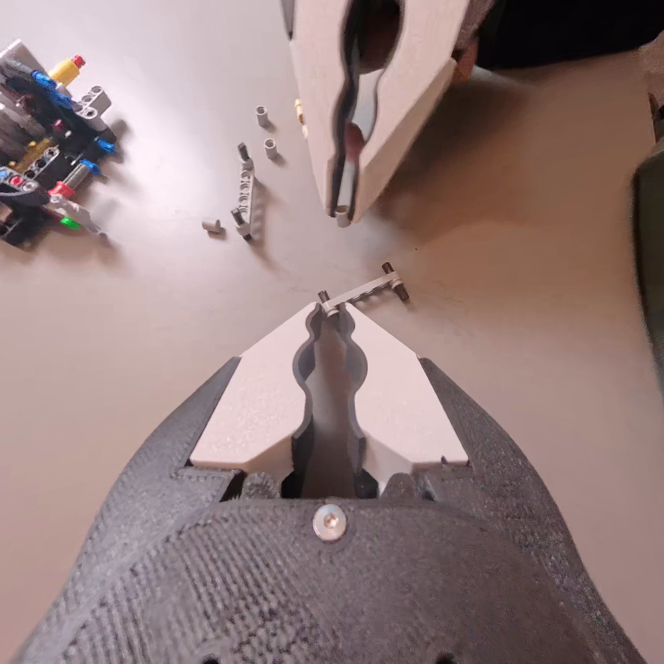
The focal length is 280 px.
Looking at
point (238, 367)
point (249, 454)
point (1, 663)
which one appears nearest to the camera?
point (249, 454)

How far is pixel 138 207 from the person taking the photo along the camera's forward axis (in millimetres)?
165

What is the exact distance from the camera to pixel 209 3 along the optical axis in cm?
20.3

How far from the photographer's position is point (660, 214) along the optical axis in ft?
0.519

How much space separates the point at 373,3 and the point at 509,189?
124 millimetres

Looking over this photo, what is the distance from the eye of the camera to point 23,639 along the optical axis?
0.117 metres

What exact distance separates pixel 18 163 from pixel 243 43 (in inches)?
6.39

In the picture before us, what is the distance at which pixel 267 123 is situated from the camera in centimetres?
18.3

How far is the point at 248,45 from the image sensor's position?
0.645ft

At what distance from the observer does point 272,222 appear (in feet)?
0.548

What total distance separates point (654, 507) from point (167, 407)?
0.817ft

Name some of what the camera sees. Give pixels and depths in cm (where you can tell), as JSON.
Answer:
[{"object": "black pin", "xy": [323, 296]}, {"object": "counter", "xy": [143, 323], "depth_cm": 15.0}, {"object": "thin grey beam", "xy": [362, 289], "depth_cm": 15.4}]

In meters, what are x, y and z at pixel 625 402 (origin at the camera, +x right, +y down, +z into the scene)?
(0.159, 0.038, 0.151)

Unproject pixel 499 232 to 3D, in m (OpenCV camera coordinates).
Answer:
(0.103, -0.061, 0.172)

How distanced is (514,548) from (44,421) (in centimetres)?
19.4

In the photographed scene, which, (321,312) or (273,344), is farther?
(321,312)

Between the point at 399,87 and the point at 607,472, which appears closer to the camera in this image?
the point at 399,87

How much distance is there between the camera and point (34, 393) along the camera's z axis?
139mm
